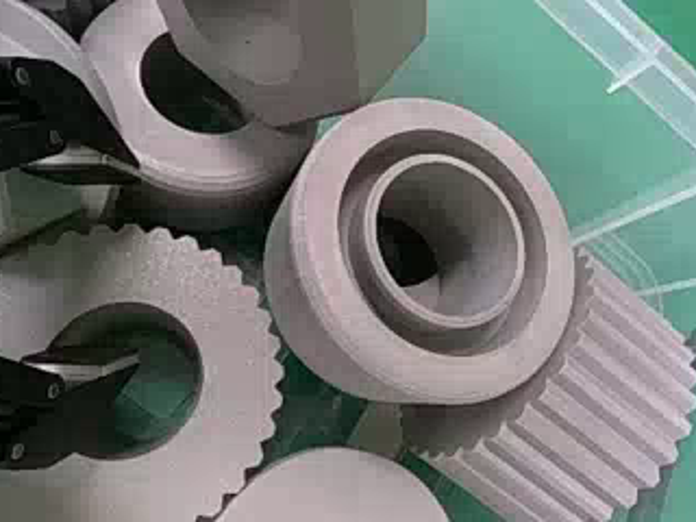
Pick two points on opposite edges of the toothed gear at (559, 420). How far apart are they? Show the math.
Real span ≈ 9.4 cm
Opposite edges: (478, 496), (667, 321)
Span in the image = √((667 - 478)² + (496 - 321)²) = 258 px
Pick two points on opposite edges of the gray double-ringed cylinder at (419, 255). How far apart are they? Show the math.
Real span ≈ 9.6 cm
Opposite edges: (419, 101), (419, 403)
Span in the image = 403 - 101 = 302 px
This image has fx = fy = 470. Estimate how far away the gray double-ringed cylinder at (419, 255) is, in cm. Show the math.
Depth = focal length × real span / span in the image = 470 × 9.6 / 302 = 14.9 cm
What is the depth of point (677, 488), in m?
0.145
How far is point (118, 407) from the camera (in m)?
0.197
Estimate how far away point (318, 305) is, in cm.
12.9
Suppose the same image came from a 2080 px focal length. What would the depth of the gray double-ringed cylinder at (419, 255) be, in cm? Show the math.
Depth = focal length × real span / span in the image = 2080 × 9.6 / 302 = 66.1 cm
